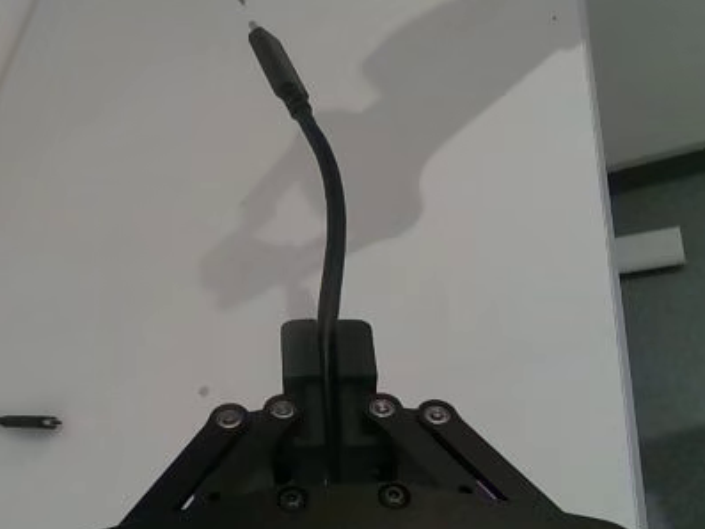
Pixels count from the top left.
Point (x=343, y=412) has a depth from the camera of 6 inches.
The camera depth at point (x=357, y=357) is 6 inches.
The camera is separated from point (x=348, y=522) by 4 inches.
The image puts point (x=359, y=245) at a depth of 13 inches.
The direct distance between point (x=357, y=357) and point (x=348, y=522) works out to 2 inches.
